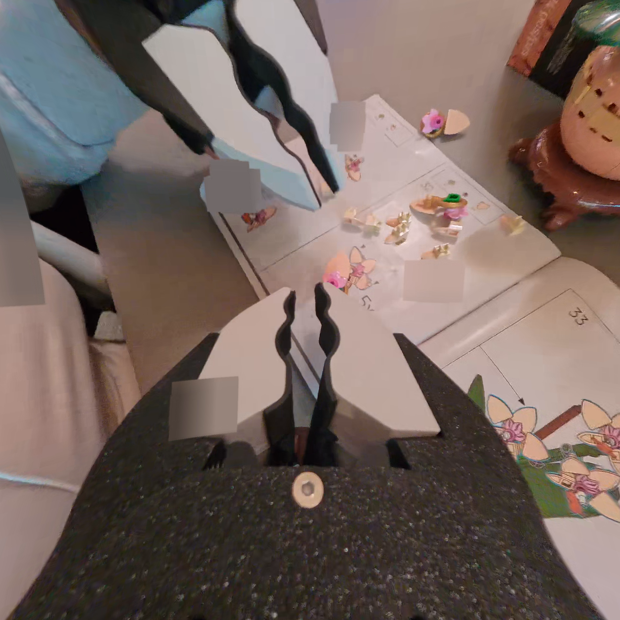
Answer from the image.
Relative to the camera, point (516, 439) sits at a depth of 13 centimeters.
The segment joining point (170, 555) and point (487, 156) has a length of 27 centimeters.
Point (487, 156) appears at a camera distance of 19 centimeters.
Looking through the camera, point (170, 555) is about 4 centimeters away.
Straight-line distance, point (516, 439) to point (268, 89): 23 centimeters.
